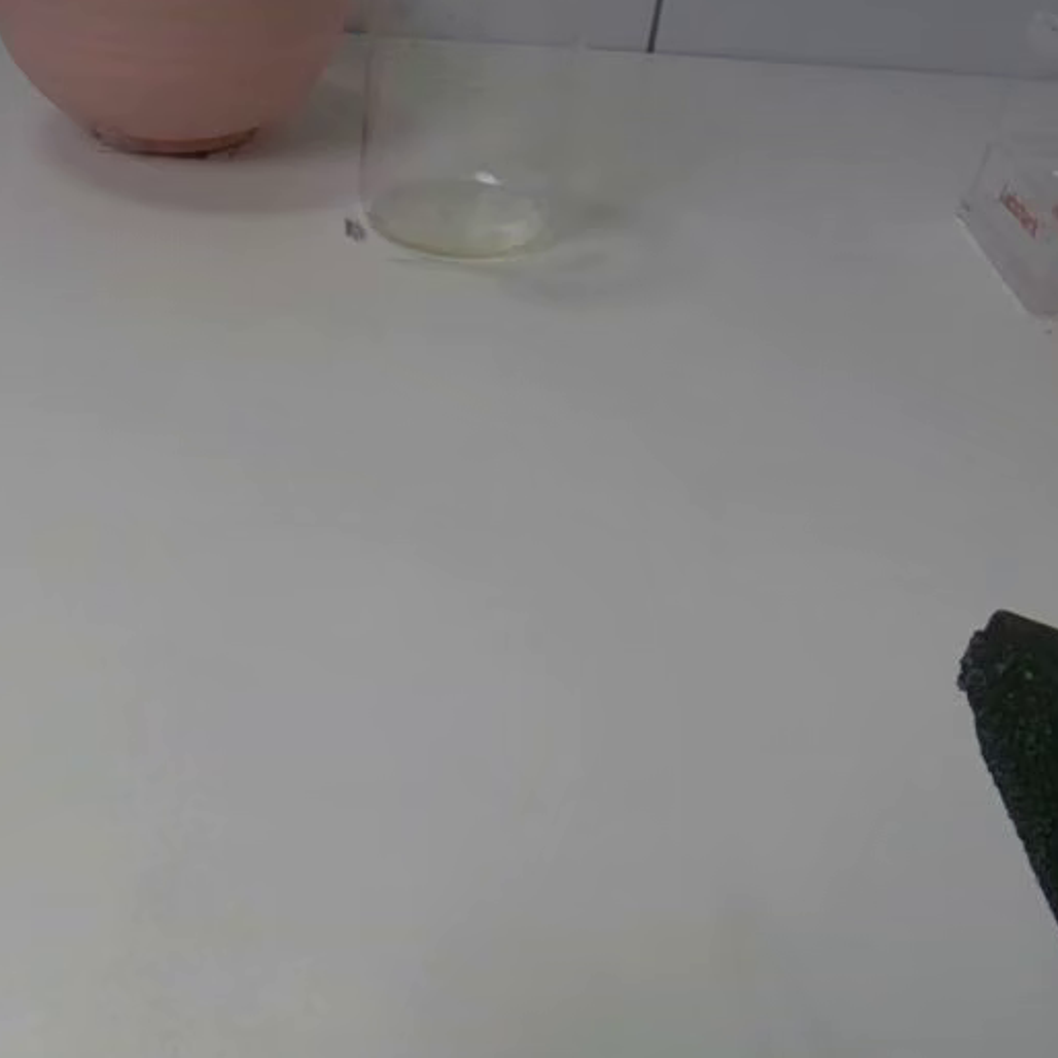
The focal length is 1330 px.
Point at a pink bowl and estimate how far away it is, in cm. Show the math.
Position in the image: (167, 46)
Edge pixels: (13, 61), (332, 61)
Apparent size = 332 − 13 = 319 px
Real size ≈ 11.8 cm
Depth = focal length × real size ÷ apparent size = 1330 × 11.8 ÷ 319 = 49.2 cm
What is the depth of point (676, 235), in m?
0.47
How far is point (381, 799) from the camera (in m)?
0.28
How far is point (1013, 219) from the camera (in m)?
0.48
